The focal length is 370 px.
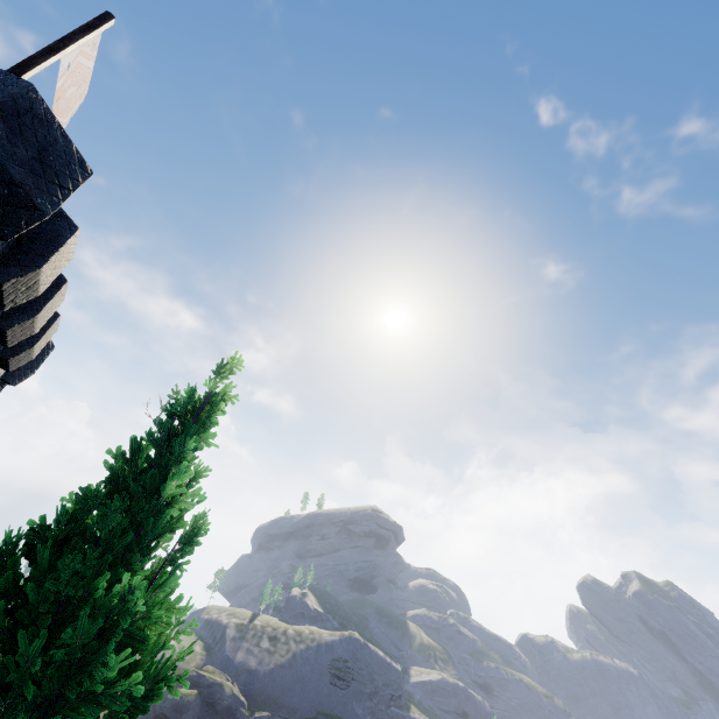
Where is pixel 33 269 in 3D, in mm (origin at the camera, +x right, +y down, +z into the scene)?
(-6102, -1658, 6933)

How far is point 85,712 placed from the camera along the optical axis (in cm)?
270

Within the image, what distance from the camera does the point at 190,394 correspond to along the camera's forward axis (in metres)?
4.25

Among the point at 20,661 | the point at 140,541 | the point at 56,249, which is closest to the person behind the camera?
the point at 20,661

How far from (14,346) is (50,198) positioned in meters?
7.03

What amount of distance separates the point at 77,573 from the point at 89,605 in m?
0.45

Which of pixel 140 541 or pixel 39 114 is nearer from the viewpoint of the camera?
pixel 140 541

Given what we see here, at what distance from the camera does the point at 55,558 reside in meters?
2.99

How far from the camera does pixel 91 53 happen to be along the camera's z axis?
27.7 feet

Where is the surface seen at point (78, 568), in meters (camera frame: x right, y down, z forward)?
(-2.04, 1.50, 2.70)

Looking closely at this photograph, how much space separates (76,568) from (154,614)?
1.10 m

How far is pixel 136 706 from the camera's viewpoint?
10.2ft

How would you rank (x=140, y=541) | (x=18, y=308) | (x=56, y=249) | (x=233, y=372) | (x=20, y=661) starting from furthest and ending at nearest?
(x=18, y=308) → (x=56, y=249) → (x=233, y=372) → (x=140, y=541) → (x=20, y=661)

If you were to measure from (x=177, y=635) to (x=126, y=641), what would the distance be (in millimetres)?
442

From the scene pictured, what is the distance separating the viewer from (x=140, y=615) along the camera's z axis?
133 inches

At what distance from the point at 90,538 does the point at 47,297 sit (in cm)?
853

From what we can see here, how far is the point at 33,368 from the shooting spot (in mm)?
12916

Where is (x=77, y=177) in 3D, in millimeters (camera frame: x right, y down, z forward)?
(-4615, -2939, 6049)

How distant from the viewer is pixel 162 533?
144 inches

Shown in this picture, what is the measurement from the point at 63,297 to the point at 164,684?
33.7ft

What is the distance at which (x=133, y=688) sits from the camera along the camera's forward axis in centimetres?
288

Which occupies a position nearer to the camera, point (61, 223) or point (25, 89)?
point (25, 89)

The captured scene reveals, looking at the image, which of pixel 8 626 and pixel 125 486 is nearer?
pixel 8 626
